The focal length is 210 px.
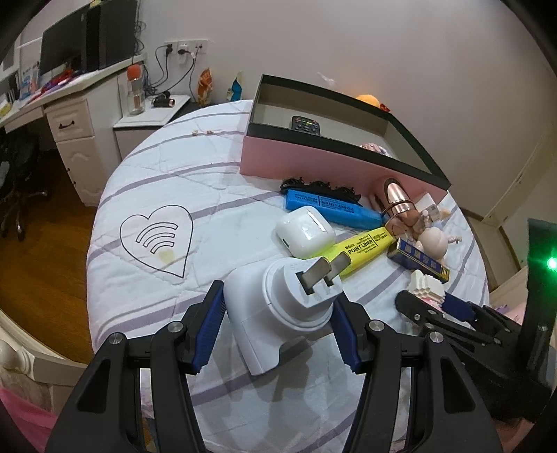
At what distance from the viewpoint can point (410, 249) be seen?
180mm

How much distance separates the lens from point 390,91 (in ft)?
3.10

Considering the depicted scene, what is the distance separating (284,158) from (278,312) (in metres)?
0.16

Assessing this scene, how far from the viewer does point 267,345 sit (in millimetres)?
85

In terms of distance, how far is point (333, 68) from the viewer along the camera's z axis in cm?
88.2

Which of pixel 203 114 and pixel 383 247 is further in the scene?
pixel 203 114

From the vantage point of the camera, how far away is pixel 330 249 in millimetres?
167

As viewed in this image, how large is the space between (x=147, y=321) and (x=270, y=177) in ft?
0.58

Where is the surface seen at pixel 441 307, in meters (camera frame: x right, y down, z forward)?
(0.156, 0.072, 0.144)

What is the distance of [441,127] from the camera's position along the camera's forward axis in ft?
3.50

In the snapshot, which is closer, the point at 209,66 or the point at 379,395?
the point at 379,395

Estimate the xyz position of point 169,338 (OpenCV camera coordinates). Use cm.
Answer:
(-3.8, 4.0, 6.5)

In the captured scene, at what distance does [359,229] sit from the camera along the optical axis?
0.673 ft

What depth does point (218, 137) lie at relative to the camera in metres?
0.25

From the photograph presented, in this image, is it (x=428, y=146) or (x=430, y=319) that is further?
(x=428, y=146)

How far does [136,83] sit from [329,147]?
1.01 m

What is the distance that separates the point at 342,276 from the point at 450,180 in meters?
2.12
